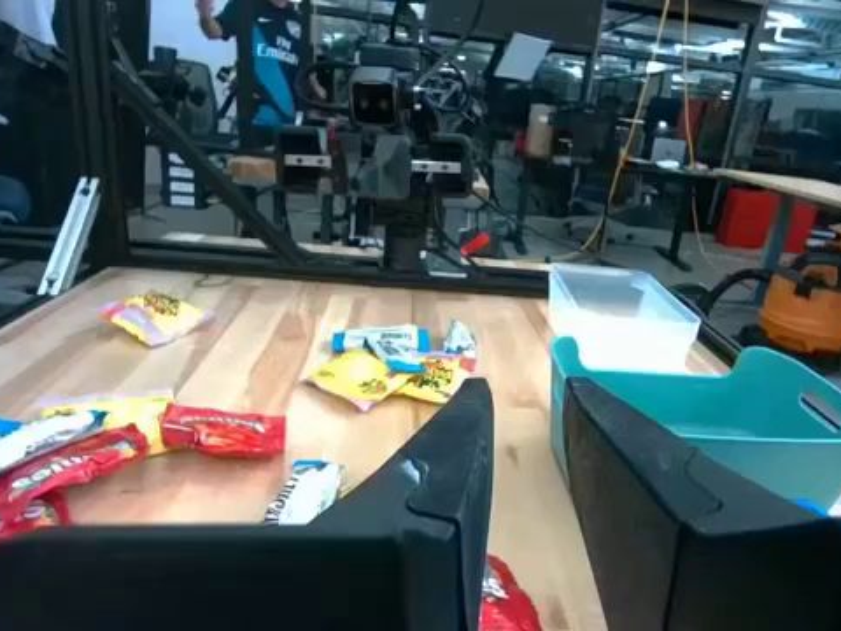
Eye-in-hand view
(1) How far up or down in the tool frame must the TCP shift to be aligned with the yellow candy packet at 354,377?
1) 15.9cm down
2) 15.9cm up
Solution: 1
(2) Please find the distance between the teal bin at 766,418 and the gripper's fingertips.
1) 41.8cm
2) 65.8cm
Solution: 1
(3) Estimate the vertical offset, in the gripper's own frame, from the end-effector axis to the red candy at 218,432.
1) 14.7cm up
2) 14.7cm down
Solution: 2
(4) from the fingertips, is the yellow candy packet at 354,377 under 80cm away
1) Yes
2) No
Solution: 1
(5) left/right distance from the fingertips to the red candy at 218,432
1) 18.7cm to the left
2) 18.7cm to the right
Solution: 1
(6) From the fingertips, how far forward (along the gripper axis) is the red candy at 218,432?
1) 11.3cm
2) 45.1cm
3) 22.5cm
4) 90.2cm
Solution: 3
